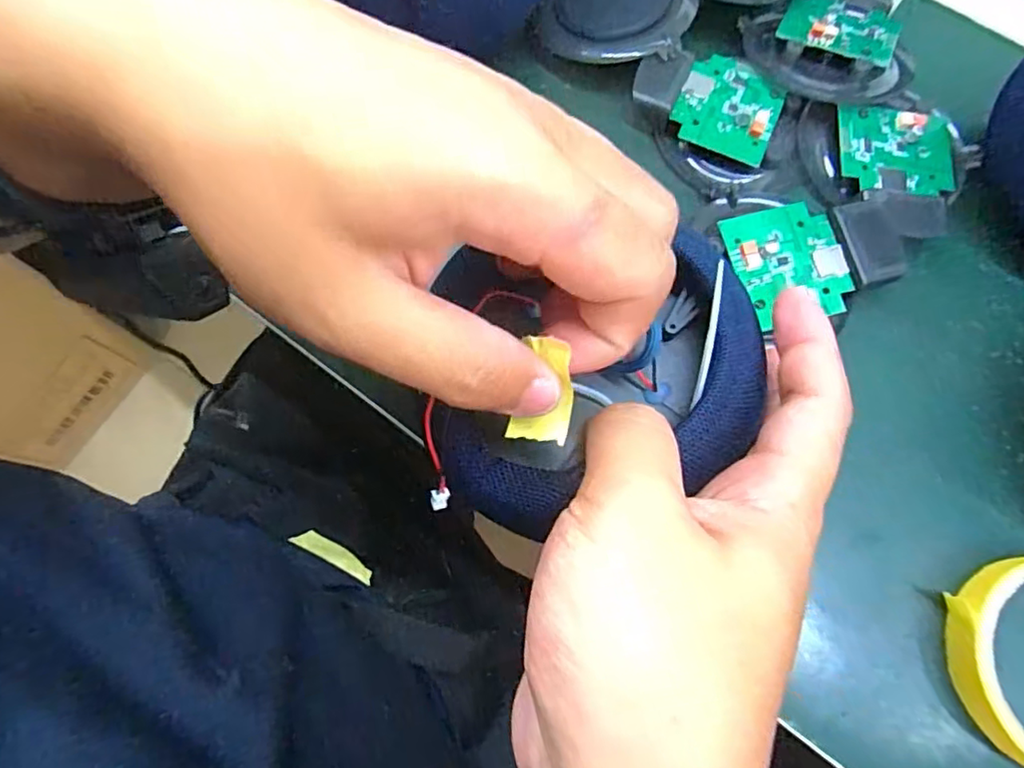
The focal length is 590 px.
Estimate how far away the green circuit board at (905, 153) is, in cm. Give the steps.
Edge pixels: (838, 140), (959, 140)
Physical span ≈ 6.3 cm
Apparent span = 959 − 838 = 121 px
Distance from the camera = focal length × physical span ÷ apparent span = 590 × 6.3 ÷ 121 = 30.7 cm
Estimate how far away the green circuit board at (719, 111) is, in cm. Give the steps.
Edge pixels: (680, 88), (776, 126)
Physical span ≈ 5.6 cm
Apparent span = √((776 − 680)² + (126 − 88)²) = 103 px
Distance from the camera = focal length × physical span ÷ apparent span = 590 × 5.6 ÷ 103 = 32.1 cm
